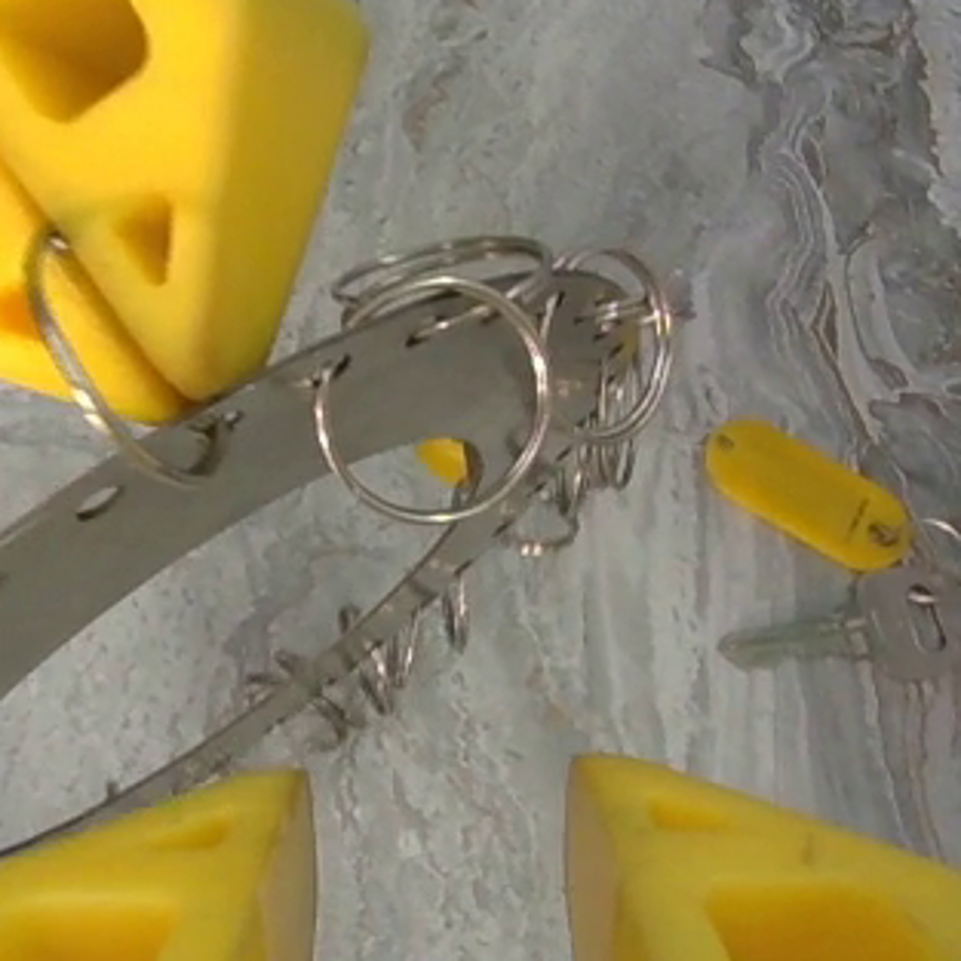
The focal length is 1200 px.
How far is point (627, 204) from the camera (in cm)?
30.8
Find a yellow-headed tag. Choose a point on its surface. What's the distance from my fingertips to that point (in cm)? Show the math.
Where the fingertips would meet: at (444, 820), depth ~ 9.3 cm
Yellow-headed tag: at (766, 471), depth ~ 27.2 cm
Ahead = object depth - fingertip depth = 27.2 - 9.3 = 17.9 cm
Right of the fingertips ~ 7.5 cm
Down from the fingertips ~ -1.2 cm
Straight-line distance = sqrt(ahead**2 + right**2 + down**2) = sqrt(17.9**2 + 7.5**2 + (-1.2)**2) = 19.4 cm
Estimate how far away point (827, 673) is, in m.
0.25
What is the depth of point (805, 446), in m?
0.28
